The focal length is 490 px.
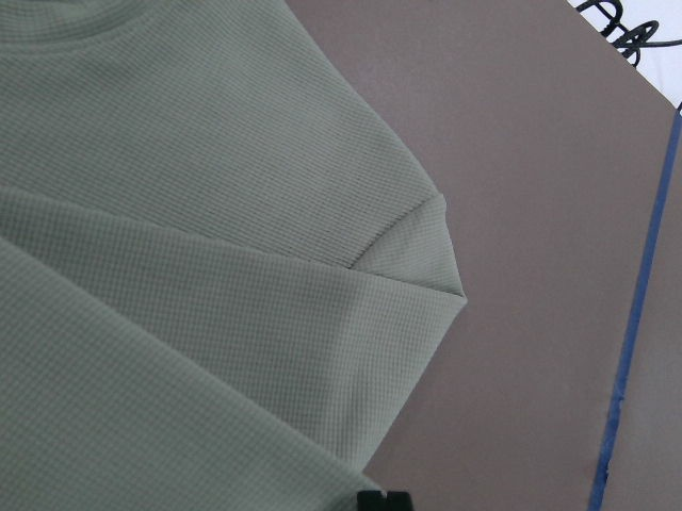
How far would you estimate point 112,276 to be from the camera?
7.15 inches

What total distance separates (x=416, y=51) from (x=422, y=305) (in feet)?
0.45

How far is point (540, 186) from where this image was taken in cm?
29.5

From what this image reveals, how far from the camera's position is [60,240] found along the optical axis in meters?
0.17

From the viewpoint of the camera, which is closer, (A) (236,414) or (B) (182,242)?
(A) (236,414)

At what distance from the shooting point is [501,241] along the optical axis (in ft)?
0.90

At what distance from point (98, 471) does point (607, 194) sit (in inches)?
12.65

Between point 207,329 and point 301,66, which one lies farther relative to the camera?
point 301,66

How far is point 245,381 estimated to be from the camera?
19.9 centimetres

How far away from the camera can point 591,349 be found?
0.967 ft

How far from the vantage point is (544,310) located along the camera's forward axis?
28.1 centimetres

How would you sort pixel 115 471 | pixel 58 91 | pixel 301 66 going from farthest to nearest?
1. pixel 301 66
2. pixel 58 91
3. pixel 115 471

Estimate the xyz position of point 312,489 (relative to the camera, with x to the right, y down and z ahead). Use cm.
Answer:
(-0.9, 6.9, 14.5)

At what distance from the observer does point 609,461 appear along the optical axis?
0.29m

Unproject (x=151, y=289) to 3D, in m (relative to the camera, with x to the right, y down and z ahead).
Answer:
(-0.072, 0.013, 0.187)

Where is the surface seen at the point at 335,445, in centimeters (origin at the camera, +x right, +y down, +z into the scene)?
(-0.3, 8.2, 21.1)

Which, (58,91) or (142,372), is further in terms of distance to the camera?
(58,91)

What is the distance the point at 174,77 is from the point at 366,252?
0.11m

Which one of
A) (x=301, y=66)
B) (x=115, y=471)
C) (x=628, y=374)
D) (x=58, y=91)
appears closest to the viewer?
(x=115, y=471)

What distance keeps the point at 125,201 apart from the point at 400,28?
0.17m

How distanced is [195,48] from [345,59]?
0.241 feet

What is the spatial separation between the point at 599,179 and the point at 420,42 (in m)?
0.15

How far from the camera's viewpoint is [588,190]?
0.32 metres
